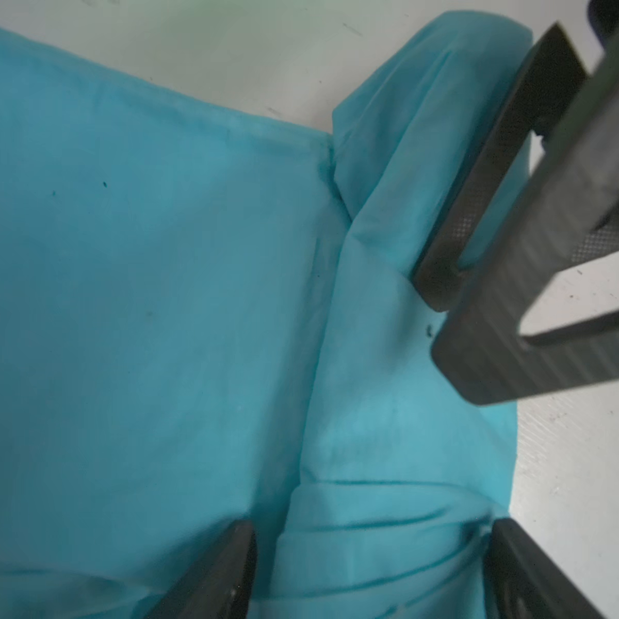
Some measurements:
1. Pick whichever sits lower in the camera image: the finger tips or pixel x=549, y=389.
the finger tips
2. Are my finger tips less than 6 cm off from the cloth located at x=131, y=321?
no
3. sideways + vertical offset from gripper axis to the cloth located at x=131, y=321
left by 7.7 cm, then up by 3.2 cm
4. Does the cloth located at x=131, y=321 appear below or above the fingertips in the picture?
above
